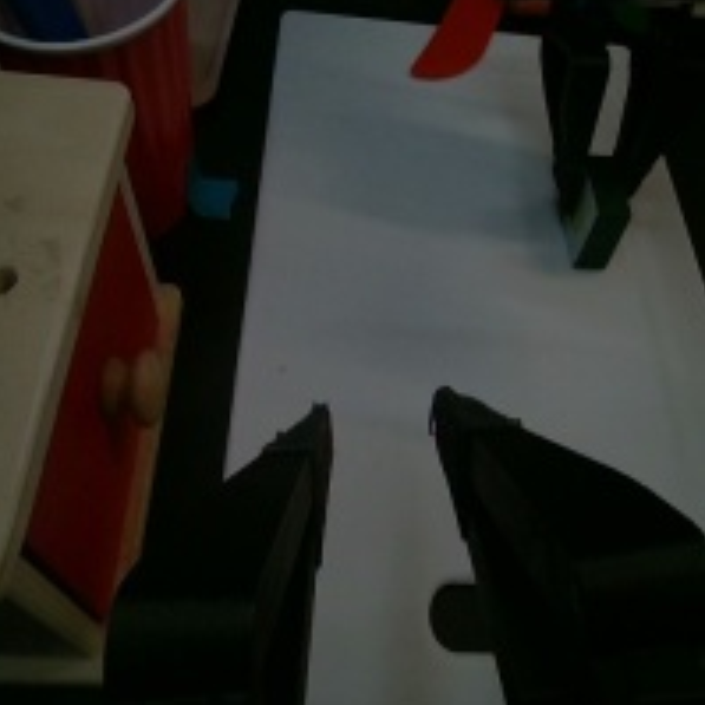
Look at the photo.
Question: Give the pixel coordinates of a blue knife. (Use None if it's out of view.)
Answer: None

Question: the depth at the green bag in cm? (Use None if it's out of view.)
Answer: None

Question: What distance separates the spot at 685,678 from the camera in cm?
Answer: 6.8 cm.

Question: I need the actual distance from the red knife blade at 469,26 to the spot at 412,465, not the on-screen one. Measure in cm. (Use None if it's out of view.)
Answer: 28.2 cm.

